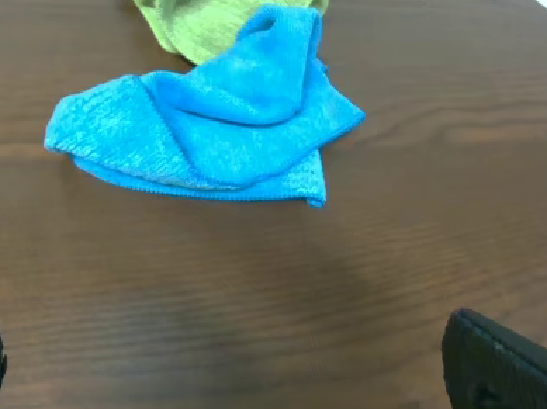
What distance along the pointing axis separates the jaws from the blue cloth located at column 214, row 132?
Roughly 0.223 m.
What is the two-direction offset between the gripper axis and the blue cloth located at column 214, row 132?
0.002 m left and 0.028 m down.
